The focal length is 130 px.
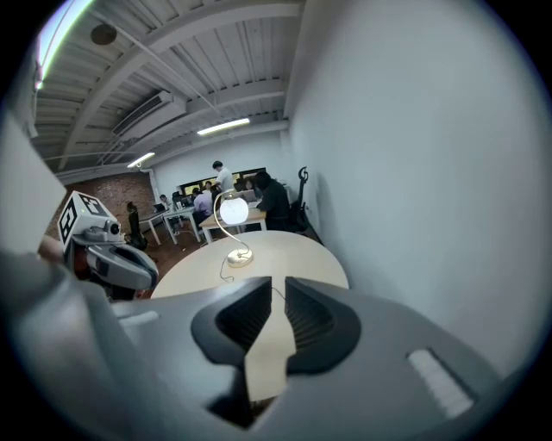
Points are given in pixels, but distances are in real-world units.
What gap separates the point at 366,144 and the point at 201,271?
116.9 centimetres

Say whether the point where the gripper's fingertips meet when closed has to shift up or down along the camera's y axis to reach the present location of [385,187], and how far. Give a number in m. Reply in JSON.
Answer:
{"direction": "up", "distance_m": 0.190}

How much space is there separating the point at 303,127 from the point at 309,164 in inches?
23.99

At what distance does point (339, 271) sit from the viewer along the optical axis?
0.53 metres

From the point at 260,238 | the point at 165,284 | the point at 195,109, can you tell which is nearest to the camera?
the point at 165,284

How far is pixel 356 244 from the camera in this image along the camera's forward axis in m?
0.87

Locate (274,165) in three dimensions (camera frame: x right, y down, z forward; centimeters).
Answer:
(-7.7, -147.0, 369.3)

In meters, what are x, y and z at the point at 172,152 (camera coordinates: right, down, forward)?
(-3.137, -1.869, 3.019)

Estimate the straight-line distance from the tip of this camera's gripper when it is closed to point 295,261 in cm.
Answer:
57.9

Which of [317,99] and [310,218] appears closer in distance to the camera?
[317,99]

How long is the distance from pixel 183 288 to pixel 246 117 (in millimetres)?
4066

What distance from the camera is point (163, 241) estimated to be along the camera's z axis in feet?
8.93

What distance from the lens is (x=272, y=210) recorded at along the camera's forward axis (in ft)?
5.09

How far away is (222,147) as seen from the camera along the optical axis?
11.335 ft

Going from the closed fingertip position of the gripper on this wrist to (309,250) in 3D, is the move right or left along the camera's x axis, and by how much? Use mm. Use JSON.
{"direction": "right", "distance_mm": 189}

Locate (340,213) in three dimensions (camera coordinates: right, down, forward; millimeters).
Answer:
(570, -20, 1107)

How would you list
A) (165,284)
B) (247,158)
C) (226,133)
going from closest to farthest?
(165,284)
(226,133)
(247,158)

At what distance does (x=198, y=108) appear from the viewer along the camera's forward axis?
177.7 centimetres

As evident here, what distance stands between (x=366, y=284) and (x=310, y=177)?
157.0 centimetres

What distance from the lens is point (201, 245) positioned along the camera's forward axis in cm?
242.2

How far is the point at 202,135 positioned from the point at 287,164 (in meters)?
2.58

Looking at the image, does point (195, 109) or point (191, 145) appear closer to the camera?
point (195, 109)

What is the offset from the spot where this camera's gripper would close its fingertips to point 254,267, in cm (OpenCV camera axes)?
(-11.4, 21.7, 53.3)

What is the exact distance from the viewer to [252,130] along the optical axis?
2951 millimetres

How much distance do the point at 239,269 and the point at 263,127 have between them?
11.162 ft

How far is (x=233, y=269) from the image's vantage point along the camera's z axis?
2.112ft

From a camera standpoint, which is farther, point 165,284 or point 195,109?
point 195,109
